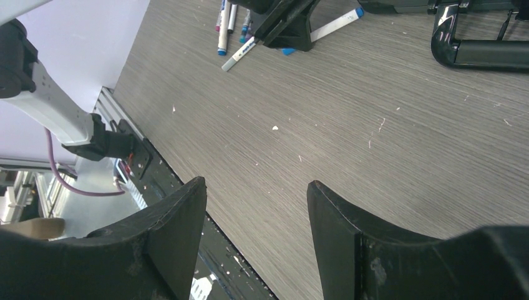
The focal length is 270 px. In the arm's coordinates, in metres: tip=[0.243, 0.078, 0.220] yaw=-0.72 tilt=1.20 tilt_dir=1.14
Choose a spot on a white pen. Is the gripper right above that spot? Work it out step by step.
White pen: at (248, 46)
Spot straight below the gripper: (363, 201)
Offset right in the picture: about -0.166 m
Offset up in the picture: about 0.267 m
Picture right, in the arm's axes = (cos(yaw), sin(yaw)) = (cos(-0.72), sin(-0.72)) = (0.752, -0.659)
Picture up, in the arm's axes = (-sin(yaw), cos(yaw)) = (0.659, 0.752)
Move = offset right * picture right + offset up * picture up = -0.166 * (0.752, -0.659) + 0.267 * (0.659, 0.752) = (0.051, 0.310) m
New position = tip + move = (0.243, 0.078) + (0.051, 0.310) = (0.294, 0.388) m
Distance to move = sqrt(0.051^2 + 0.310^2) = 0.314 m
Lined up (within 0.02 m)? 0.314 >= 0.02, so no
